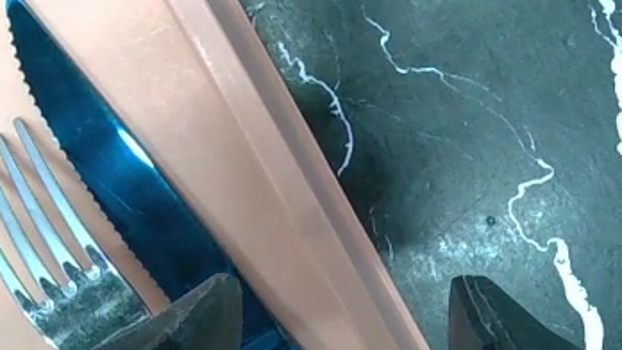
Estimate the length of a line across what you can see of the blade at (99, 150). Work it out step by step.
True size ~ 1.7 cm
Opposite edges: (75, 169), (128, 129)
Apparent size = sqrt((128 - 75)**2 + (169 - 129)**2) = 66 px
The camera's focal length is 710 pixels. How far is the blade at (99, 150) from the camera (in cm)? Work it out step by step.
Depth = focal length * true size / apparent size = 710 * 1.7 / 66 = 18.3 cm
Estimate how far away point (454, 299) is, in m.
0.137
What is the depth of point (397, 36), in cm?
19.3
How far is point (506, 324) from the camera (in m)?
0.110
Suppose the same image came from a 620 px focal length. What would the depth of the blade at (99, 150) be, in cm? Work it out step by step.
Depth = focal length * true size / apparent size = 620 * 1.7 / 66 = 16.0 cm
